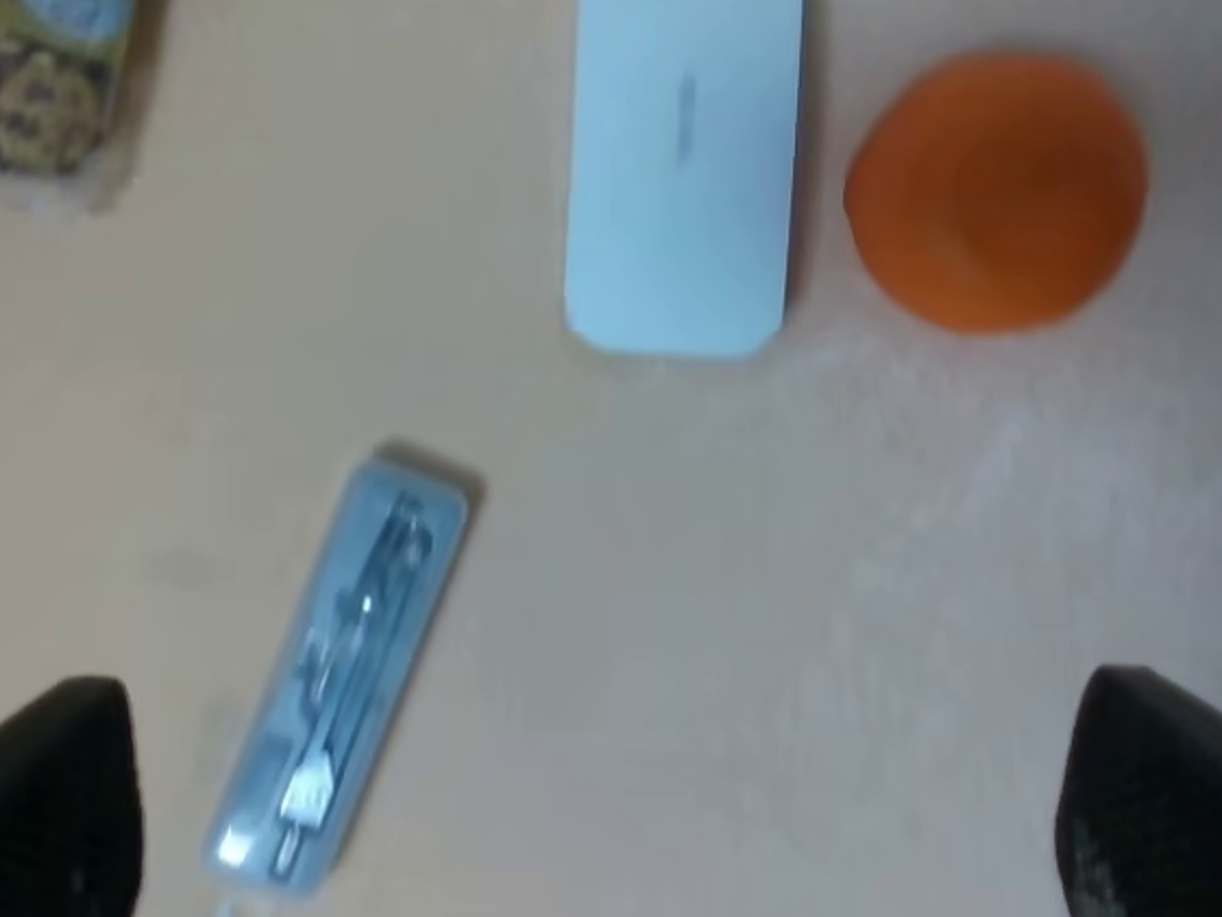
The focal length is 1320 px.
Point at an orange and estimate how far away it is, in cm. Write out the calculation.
Position in the image: (996, 184)
Opposite edges: (893, 297), (1106, 85)
Size in the image = sqrt((1106 - 893)**2 + (297 - 85)**2) = 301 px
Physical size ~ 7.2 cm
Depth = focal length * physical size / size in the image = 1320 * 7.2 / 301 = 31.6 cm
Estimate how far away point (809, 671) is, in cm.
34.6
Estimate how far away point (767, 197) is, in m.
0.349
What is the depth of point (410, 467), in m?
0.356
